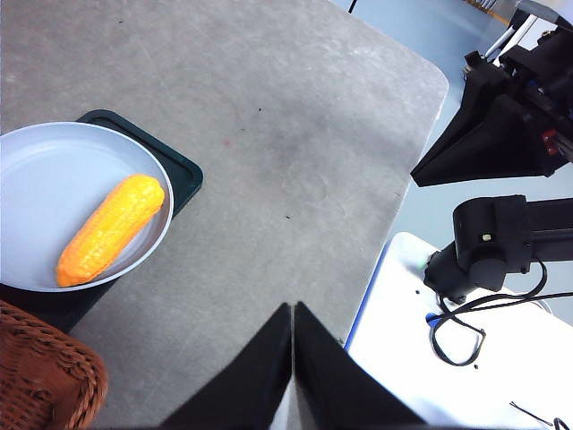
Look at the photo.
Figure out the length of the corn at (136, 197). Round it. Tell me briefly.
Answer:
Roughly 0.14 m at its longest.
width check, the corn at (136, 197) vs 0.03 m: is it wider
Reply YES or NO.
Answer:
YES.
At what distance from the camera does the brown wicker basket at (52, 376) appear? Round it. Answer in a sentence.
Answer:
The camera is 0.32 m from the brown wicker basket at (52, 376).
